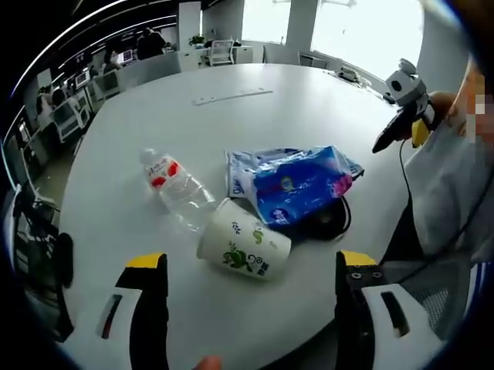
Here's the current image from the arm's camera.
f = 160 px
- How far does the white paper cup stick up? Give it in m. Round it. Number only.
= 0.06
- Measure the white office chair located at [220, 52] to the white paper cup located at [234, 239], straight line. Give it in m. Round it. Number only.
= 3.50
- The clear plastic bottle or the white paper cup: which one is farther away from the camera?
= clear plastic bottle
